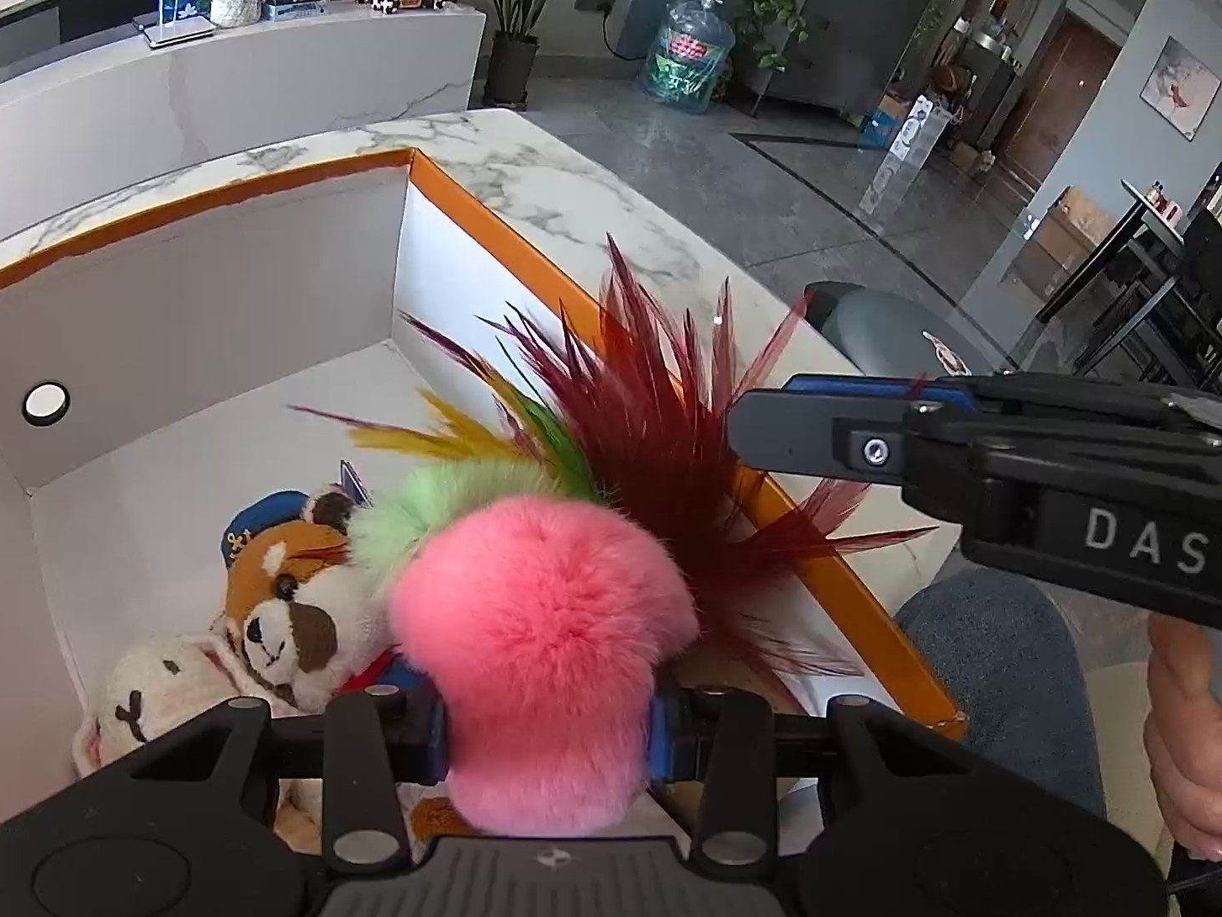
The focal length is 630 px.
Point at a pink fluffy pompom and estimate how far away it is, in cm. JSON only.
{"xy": [542, 615], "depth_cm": 10.8}
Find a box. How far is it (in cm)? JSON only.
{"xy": [182, 323], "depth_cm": 22.0}
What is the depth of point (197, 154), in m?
1.049
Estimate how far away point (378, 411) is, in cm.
28.8
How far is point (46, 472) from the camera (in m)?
0.214
